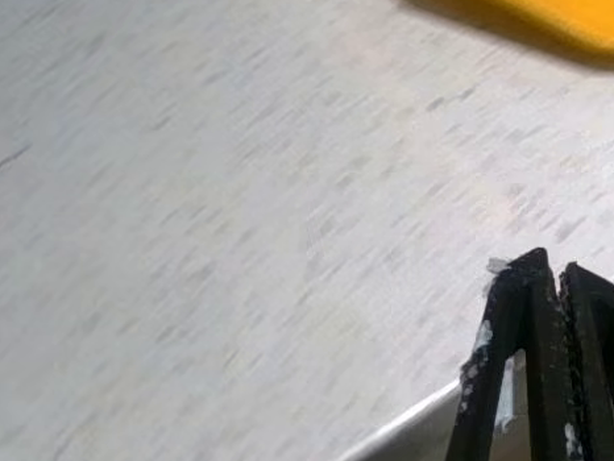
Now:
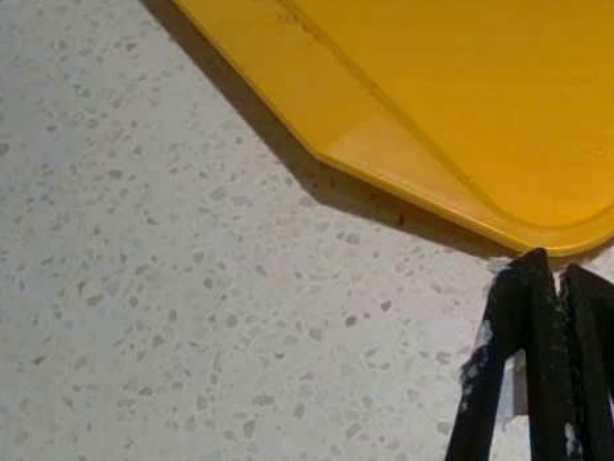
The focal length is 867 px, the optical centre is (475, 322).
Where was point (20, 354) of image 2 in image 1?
[145, 119]
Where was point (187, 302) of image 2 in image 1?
[292, 84]
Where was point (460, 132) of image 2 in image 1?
out of view
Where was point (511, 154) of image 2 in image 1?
out of view
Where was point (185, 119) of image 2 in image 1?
out of view
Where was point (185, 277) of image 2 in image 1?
[290, 64]
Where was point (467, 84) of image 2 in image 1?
out of view
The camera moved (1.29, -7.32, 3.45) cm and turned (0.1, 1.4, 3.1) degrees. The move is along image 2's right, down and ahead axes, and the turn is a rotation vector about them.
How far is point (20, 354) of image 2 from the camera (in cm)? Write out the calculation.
Same point in image 1: (145, 119)
Lens distortion: small
Corrected for the turn = (145, 119) rotated by (-0.1, -1.4, -3.1) degrees = (110, 137)
Parallax in y = 137 - 354 = -217 px
Pixels from centre = 137 - 322 = -185 px
Depth = (focal length * move down - pixels from centre * move ahead) / parallax = (867 * (-7.32) - (-185) * 3.45) / (-217) = (-6346.44 - (-638.25)) / (-217) = -5708.19 / (-217) = 26.3 cm
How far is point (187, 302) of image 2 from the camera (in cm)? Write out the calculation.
Same point in image 1: (292, 84)
Lens distortion: small
Corrected for the turn = (292, 84) rotated by (-0.1, -1.4, -3.1) degrees = (257, 95)
Parallax in y = 95 - 302 = -207 px
Pixels from centre = 95 - 322 = -227 px
Depth = (focal length * move down - pixels from centre * move ahead) / parallax = (867 * (-7.32) - (-227) * 3.45) / (-207) = (-6346.44 - (-783.15)) / (-207) = -5563.29 / (-207) = 26.9 cm
